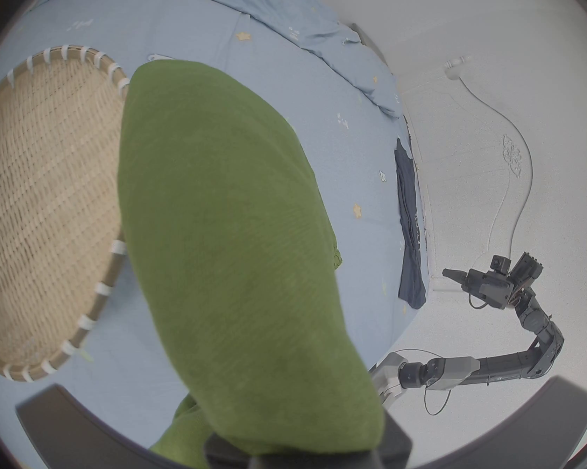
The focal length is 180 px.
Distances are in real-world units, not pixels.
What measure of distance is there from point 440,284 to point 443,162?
68.4 centimetres

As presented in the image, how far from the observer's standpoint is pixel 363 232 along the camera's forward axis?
0.420 metres

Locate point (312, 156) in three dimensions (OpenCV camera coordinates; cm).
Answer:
(3.6, -15.2, 33.2)

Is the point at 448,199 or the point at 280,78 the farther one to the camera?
the point at 448,199

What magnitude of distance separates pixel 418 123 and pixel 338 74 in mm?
764

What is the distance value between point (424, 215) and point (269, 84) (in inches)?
39.34

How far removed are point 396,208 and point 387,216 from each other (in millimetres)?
102

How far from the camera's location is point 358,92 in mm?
533

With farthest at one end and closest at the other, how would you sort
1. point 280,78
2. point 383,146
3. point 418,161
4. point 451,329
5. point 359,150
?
point 418,161 > point 451,329 > point 383,146 > point 359,150 > point 280,78

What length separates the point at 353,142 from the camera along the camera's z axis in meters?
0.443

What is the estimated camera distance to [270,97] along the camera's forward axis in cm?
27.9

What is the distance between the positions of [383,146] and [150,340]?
2.588ft

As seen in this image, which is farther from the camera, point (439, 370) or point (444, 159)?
point (444, 159)

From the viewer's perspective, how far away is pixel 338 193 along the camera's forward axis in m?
0.372

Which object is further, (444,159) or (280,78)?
(444,159)

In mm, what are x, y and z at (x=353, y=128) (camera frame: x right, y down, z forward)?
(164, -301, 453)

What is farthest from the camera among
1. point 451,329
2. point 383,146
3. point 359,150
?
point 451,329

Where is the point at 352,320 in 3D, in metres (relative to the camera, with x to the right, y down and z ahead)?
(0.128, 0.190, 0.360)

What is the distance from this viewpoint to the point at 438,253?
2.673ft

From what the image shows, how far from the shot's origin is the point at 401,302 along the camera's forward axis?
55.5cm

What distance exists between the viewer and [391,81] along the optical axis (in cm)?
63.1

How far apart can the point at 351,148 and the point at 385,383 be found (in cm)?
69.3

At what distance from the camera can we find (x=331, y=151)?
0.372 metres
